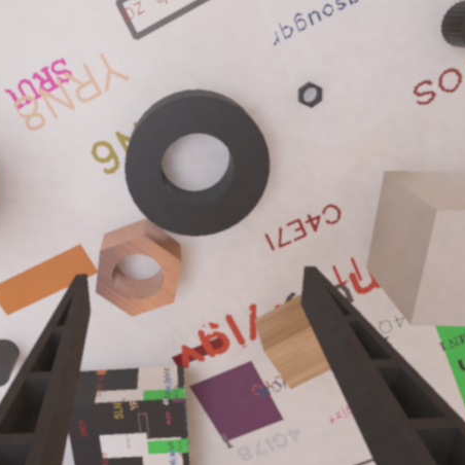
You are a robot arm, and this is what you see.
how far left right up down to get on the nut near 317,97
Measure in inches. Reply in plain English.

The alignment correction needed for the nut near 317,97 in the gripper's frame is 2.4in right and 1.5in up.

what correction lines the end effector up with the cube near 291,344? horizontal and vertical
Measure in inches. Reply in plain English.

Aiming the tool tip at the cube near 291,344 without moving forward requires 2.1in right and 2.9in down.

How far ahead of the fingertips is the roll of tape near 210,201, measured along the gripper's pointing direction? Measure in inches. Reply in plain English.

The roll of tape near 210,201 lies ahead of the gripper tips, along the gripper axis, by 3.3in.

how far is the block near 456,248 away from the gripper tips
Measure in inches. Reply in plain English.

The separation between the fingertips and the block near 456,248 measures 4.6in.

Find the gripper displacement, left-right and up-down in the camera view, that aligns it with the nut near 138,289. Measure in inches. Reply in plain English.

For a straight-on approach to the nut near 138,289, shift the end effector 0.8in left and 2.1in down.

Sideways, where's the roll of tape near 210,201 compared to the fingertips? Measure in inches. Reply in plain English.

The side offset from the fingertips to the roll of tape near 210,201 works out to 0.5in right.

